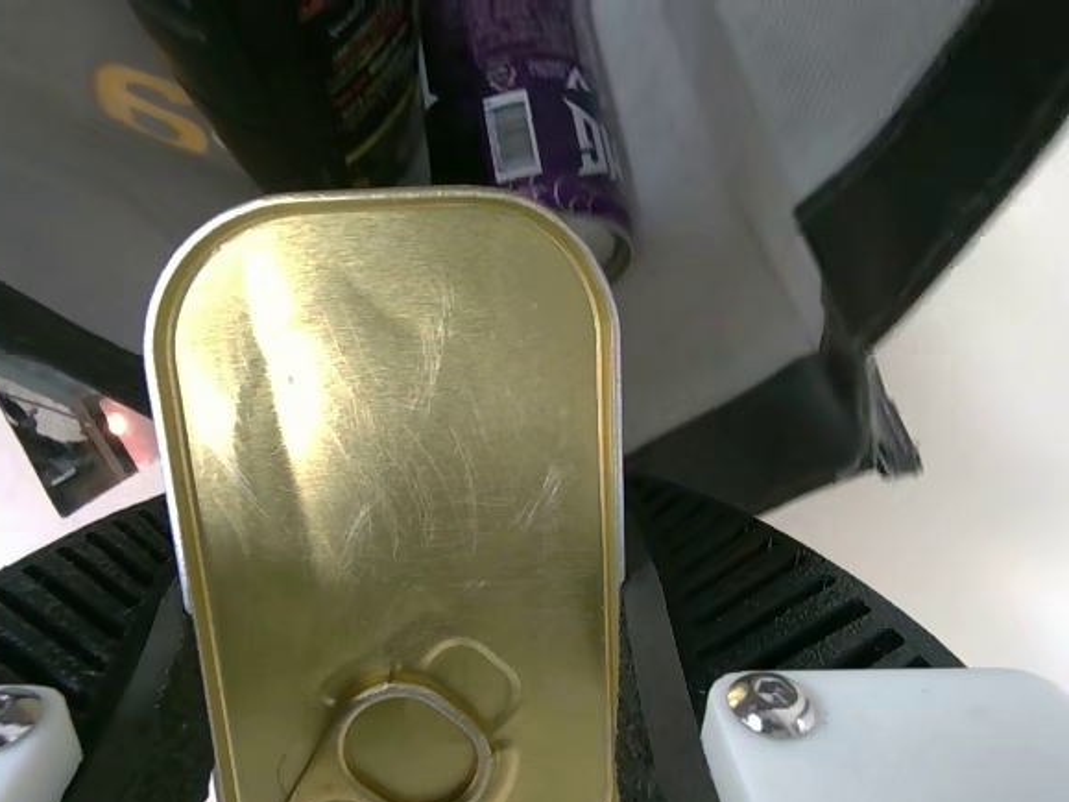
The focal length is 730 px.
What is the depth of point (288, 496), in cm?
8.6
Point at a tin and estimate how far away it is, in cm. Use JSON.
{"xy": [386, 352], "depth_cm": 8.5}
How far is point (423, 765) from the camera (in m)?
0.090
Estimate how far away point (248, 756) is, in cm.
8.9
